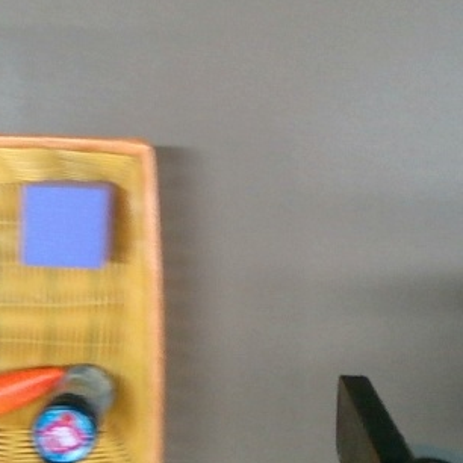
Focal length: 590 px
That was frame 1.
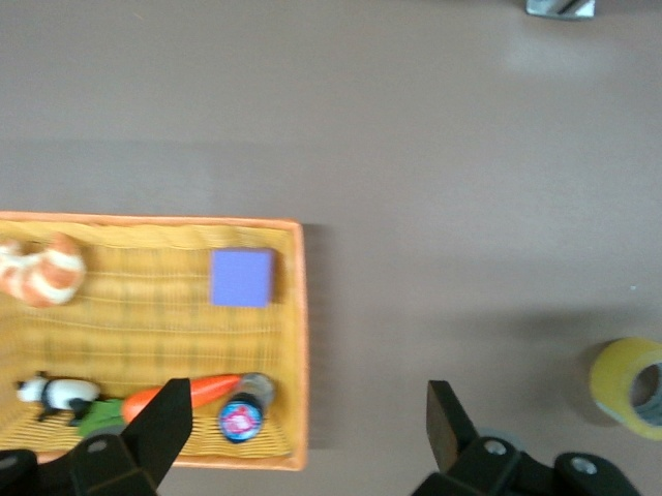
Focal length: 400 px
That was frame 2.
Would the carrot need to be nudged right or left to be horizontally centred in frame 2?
Right
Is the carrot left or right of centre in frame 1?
Left
